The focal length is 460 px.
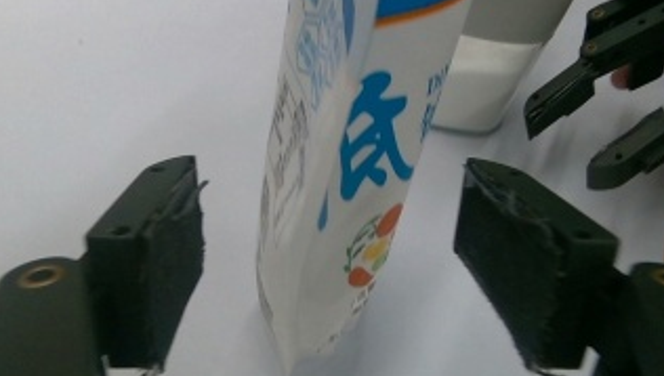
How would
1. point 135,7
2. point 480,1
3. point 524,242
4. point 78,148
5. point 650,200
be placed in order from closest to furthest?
point 524,242 < point 480,1 < point 78,148 < point 650,200 < point 135,7

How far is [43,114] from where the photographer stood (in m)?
0.257

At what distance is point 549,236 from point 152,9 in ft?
1.108

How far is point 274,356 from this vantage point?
0.630 ft

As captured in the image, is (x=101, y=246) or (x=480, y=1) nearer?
(x=101, y=246)

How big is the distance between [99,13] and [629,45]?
33.1 cm

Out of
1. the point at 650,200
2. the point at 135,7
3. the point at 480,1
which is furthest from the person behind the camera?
the point at 135,7

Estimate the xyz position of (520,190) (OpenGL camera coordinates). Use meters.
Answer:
(0.036, -0.001, -0.091)

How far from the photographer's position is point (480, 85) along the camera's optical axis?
0.858ft

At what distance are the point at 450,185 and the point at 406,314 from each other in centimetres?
8.7

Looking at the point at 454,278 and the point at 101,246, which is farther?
the point at 454,278

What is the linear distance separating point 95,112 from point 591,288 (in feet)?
0.884

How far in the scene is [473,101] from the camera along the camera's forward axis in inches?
10.71

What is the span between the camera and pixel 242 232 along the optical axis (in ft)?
0.748

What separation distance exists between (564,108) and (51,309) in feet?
0.825

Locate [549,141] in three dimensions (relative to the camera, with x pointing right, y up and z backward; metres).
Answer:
(0.138, 0.029, -0.301)

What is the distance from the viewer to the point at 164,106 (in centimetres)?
27.5

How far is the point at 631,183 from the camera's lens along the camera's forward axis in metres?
0.289

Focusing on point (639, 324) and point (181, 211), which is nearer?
point (639, 324)

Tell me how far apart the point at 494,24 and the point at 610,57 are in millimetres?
62

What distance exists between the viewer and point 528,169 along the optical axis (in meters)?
0.282

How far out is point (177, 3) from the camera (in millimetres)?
342

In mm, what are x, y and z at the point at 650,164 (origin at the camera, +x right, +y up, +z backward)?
(135, 10, -203)
